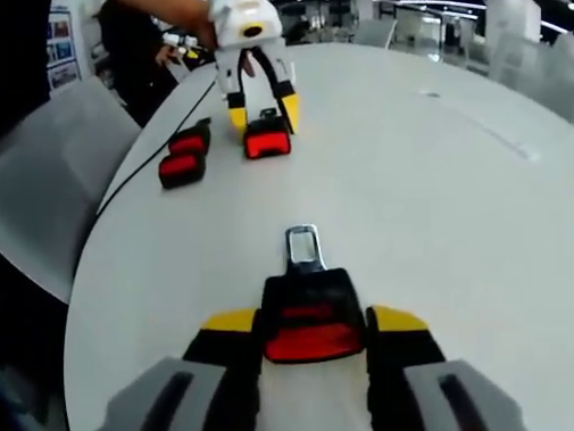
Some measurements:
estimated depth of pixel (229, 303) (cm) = 14
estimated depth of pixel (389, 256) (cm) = 15
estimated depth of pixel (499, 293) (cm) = 11
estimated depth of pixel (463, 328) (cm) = 10
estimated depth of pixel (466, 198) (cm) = 17
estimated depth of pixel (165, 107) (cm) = 57
